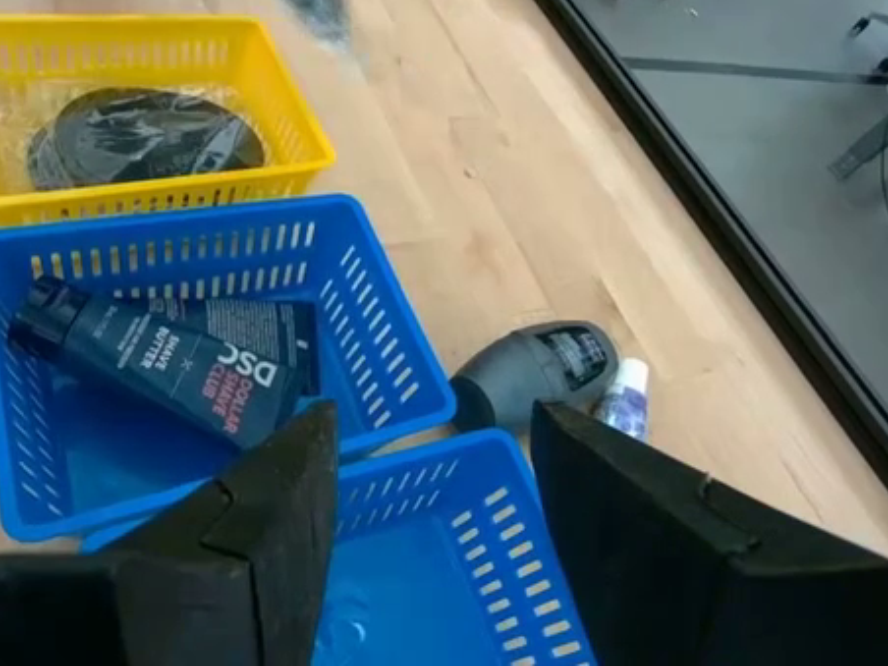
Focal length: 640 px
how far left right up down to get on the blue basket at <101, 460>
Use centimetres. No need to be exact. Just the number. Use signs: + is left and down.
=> 11, 8
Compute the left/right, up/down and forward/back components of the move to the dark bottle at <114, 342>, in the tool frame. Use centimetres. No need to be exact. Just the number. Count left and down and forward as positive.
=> 10, 3, 11
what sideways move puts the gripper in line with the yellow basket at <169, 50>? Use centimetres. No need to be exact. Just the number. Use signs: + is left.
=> 12
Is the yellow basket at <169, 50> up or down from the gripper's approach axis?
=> up
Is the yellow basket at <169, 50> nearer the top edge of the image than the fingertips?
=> yes
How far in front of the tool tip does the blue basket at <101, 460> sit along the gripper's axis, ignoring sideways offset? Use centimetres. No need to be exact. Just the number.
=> 11
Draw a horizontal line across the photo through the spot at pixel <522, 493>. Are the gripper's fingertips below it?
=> no
